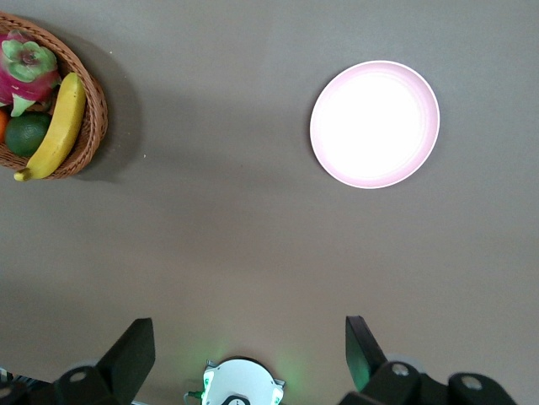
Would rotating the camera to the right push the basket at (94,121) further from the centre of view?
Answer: Yes.
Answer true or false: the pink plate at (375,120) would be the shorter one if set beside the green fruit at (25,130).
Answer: False.
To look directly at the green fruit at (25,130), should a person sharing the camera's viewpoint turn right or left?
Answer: Left.
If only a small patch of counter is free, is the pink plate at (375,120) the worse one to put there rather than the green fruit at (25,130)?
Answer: Yes.
